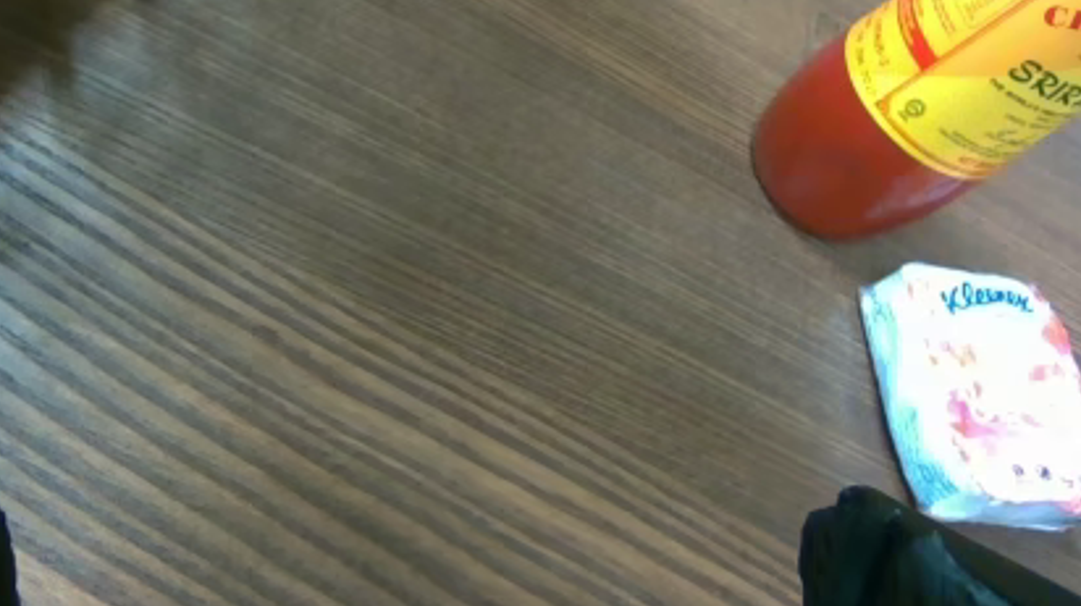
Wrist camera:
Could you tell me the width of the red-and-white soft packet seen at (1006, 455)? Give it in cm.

5.8

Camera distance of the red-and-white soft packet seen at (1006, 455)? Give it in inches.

9.2

